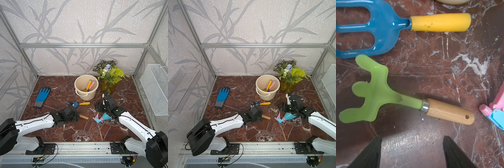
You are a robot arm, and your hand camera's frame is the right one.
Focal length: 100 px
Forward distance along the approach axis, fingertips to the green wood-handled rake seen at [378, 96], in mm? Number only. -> 45
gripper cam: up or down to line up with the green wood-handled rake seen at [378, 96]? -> up
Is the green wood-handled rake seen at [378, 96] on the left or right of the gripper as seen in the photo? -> left
